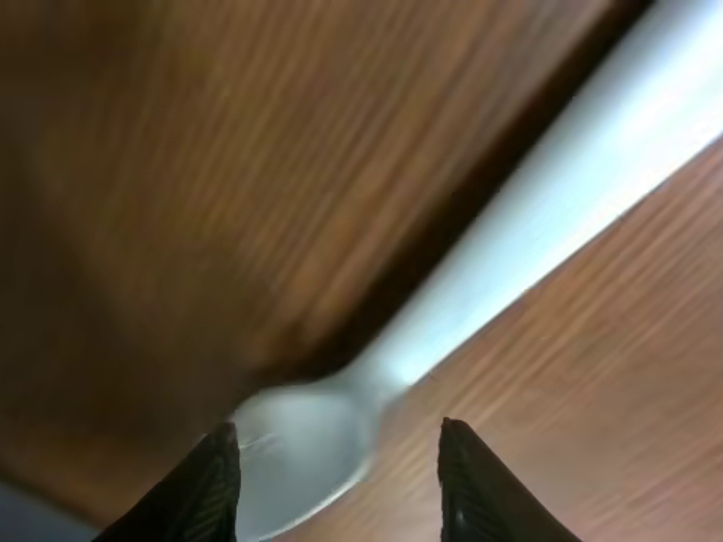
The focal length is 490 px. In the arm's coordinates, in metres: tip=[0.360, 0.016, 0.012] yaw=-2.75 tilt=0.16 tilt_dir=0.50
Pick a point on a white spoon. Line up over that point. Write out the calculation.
White spoon: at (708, 54)
Going straight down, the gripper lands at: (340, 386)
Gap right in the picture ≈ 0.055 m
Gap up in the picture ≈ 0.070 m
Picture right, in the arm's axes = (cos(yaw), sin(yaw)) = (cos(-2.75), sin(-2.75)) = (-0.924, -0.382)
Picture up, in the arm's axes = (-sin(yaw), cos(yaw)) = (0.382, -0.924)
Move = gap right · picture right + gap up · picture up = 0.055 · (-0.924, -0.382) + 0.070 · (0.382, -0.924) = (-0.024, -0.086) m
New position = tip + move = (0.360, 0.016) + (-0.024, -0.086) = (0.336, -0.070) m
Length of the move = √((-0.024)² + (-0.086)²) = 0.089 m
Already lined up (within 0.02 m)? 0.089 ≥ 0.02, so no
